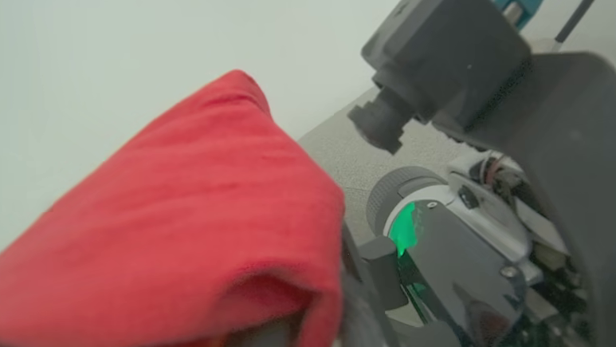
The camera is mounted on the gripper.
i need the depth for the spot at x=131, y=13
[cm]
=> around 59.4 cm
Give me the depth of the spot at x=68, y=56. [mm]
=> around 533 mm
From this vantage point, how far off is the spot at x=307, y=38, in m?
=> around 0.869 m
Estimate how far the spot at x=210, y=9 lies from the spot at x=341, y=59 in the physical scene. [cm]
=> around 36.6 cm
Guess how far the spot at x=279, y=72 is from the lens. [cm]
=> around 81.8 cm
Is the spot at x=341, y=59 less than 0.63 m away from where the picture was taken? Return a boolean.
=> false
